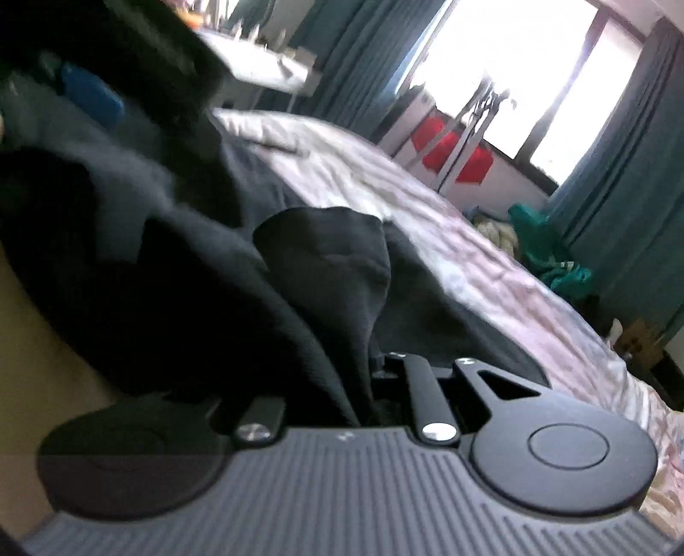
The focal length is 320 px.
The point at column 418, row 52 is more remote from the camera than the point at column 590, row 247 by 23 centimetres.
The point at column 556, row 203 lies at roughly 149 centimetres from the camera.
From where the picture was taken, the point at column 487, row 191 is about 178 centimetres away.
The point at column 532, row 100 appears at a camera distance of 159 centimetres.
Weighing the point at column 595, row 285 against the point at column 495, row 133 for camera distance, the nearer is the point at column 595, row 285.
